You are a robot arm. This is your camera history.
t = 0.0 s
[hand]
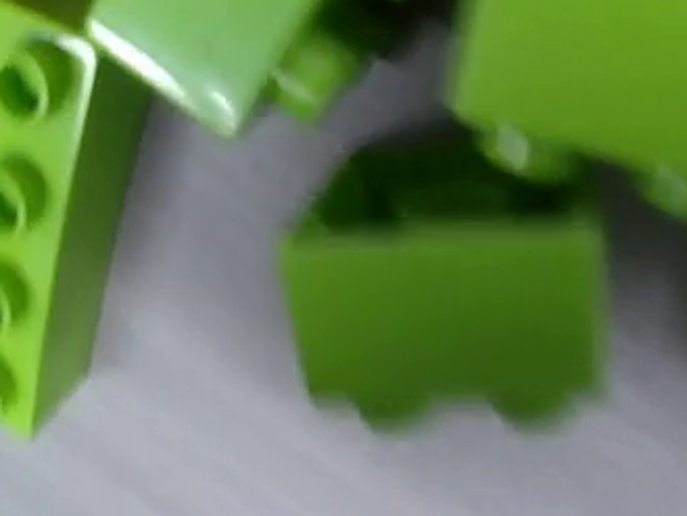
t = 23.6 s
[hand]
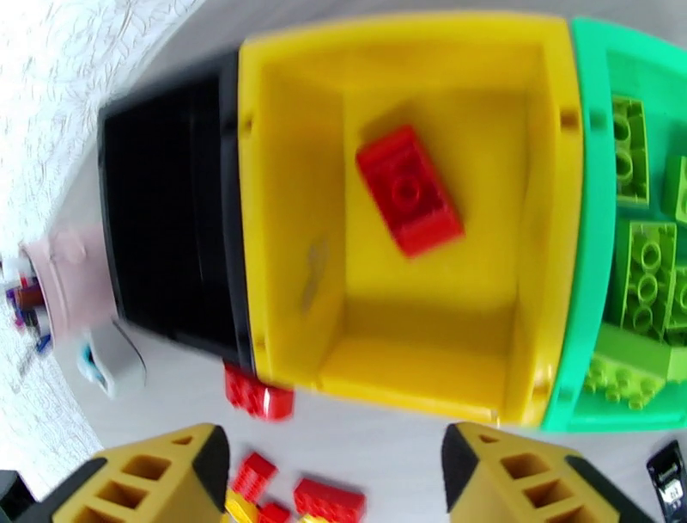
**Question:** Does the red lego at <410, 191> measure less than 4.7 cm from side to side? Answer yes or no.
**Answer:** yes

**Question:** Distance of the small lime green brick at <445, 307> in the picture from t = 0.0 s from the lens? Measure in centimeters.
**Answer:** Maybe 8.4 cm.

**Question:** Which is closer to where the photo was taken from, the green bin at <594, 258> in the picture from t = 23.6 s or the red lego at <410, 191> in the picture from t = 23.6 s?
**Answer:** The green bin.

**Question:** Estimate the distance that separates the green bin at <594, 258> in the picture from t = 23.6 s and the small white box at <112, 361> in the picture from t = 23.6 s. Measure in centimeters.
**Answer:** About 41.0 cm apart.

